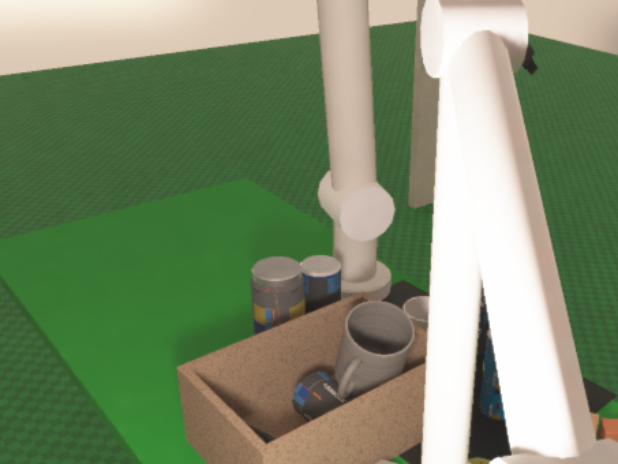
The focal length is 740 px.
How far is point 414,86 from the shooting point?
290.3 centimetres

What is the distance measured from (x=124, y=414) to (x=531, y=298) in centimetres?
79.9

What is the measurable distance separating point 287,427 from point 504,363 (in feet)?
2.21

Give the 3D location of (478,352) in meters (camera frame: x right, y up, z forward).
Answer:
(0.267, -0.191, 1.148)

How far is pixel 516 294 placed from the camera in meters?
0.39

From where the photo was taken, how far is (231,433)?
86.7cm

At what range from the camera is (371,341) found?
1.02 metres

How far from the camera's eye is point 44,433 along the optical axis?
1.95m

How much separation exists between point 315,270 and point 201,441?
1.057ft

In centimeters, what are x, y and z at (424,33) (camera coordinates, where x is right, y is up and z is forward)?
(8.5, 14.5, 54.3)

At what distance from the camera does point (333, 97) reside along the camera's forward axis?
1153 millimetres

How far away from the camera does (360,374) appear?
3.079ft

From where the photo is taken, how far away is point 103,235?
1561 mm

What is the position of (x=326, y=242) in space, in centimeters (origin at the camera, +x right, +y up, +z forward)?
(3.7, -2.1, 151.4)

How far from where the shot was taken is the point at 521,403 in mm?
366
